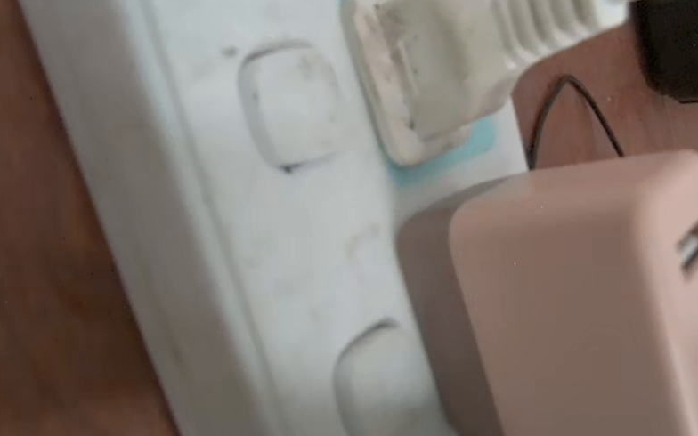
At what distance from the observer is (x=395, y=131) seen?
9.7 centimetres

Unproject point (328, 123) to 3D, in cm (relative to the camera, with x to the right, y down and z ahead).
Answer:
(-0.2, -1.3, 8.9)

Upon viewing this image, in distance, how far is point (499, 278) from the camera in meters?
0.086

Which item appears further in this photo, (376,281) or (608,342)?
(376,281)

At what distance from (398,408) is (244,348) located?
2.7 cm

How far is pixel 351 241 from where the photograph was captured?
94 millimetres

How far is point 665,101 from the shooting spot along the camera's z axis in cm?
28.7

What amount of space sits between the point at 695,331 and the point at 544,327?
0.068 feet

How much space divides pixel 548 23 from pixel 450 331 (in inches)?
1.88

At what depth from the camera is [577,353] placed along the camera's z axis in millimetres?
81

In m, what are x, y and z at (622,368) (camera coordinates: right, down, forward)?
(0.037, 0.019, 0.076)

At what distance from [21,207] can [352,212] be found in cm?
4.3

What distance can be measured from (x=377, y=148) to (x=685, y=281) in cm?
5.1

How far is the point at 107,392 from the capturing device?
0.101m

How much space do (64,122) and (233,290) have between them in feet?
0.116

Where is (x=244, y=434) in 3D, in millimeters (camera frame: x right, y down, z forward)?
(-13, 28, 91)

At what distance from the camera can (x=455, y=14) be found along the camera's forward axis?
0.090 meters

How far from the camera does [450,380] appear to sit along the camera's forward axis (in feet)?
0.330

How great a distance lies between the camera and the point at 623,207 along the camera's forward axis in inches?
2.77
